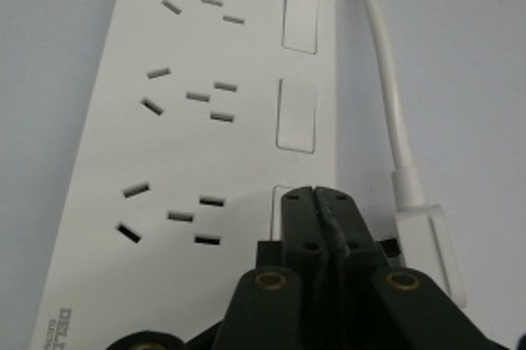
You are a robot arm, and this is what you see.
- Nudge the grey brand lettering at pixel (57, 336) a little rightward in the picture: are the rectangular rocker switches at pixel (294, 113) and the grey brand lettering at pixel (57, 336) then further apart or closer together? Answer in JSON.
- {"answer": "closer together"}
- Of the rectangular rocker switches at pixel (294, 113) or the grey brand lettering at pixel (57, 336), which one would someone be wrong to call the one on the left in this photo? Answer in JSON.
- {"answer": "the rectangular rocker switches"}
